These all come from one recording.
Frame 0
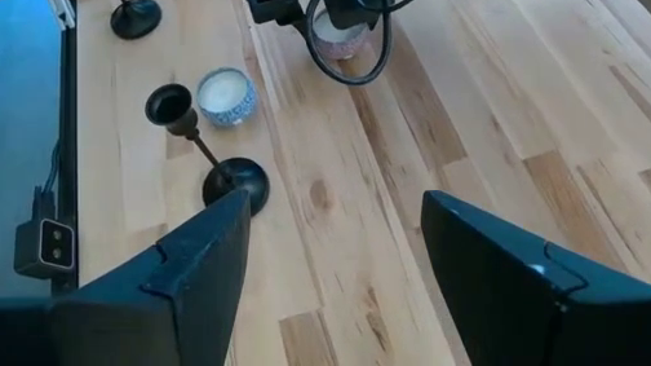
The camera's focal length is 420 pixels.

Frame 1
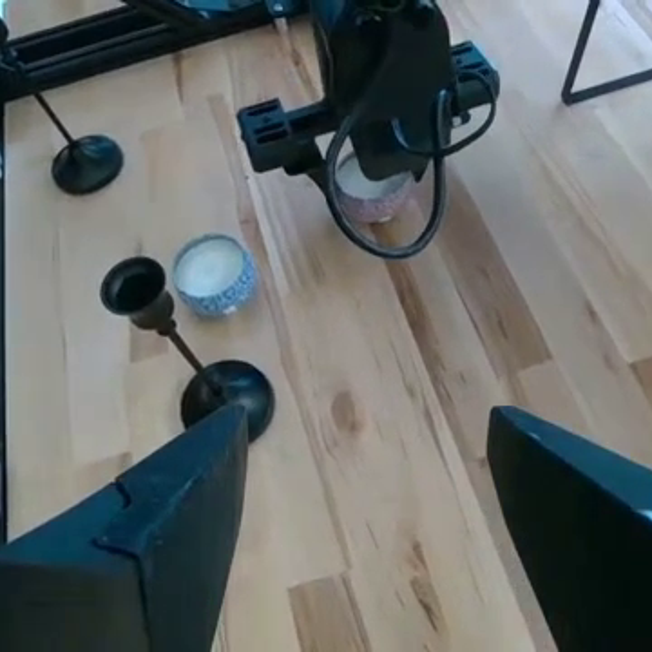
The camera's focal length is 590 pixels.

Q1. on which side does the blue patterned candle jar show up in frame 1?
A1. left

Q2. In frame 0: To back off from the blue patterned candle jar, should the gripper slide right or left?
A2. right

